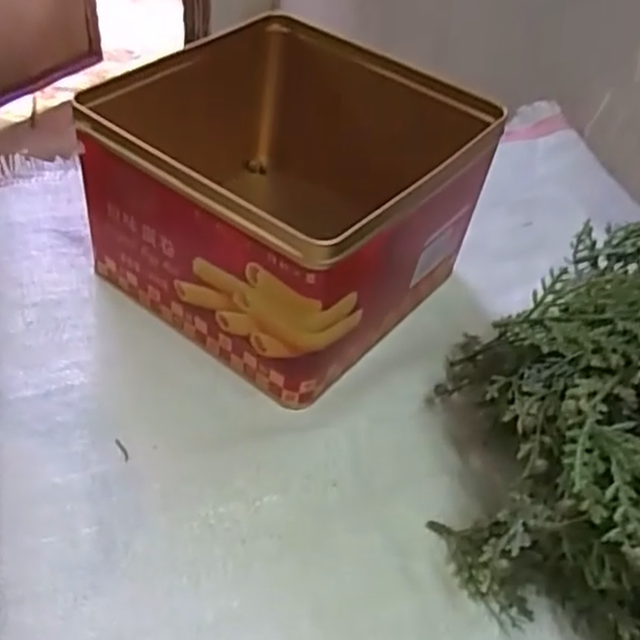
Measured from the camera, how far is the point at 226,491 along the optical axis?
13.86 inches

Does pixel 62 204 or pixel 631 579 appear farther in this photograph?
pixel 62 204

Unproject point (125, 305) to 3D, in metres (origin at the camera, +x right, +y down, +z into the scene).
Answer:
(-0.129, -0.009, 0.447)

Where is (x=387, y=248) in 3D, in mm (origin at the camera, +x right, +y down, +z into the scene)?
(33, -36, 367)

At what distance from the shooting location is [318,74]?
49.8 cm

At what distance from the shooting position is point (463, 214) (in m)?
0.444

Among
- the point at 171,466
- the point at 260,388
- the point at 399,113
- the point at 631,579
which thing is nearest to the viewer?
the point at 631,579

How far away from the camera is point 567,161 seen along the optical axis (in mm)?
619

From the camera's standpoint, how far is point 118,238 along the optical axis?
1.374 feet

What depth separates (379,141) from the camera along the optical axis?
0.505m

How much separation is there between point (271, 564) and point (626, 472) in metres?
0.162

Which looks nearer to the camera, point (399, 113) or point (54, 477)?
point (54, 477)

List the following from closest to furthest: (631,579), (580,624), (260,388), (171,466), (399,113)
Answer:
(631,579) < (580,624) < (171,466) < (260,388) < (399,113)

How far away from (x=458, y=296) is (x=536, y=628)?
231 millimetres

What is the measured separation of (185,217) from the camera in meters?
0.363

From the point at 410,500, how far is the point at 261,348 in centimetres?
11.5

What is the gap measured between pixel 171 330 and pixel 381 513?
174 mm

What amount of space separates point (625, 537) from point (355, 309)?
0.170 m

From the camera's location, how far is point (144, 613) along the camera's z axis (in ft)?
0.982

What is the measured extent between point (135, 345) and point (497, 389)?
0.216 meters

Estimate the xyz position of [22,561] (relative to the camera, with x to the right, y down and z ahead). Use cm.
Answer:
(-14.3, 11.6, 31.2)

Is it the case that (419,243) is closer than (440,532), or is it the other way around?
(440,532)

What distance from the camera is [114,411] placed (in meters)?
0.378
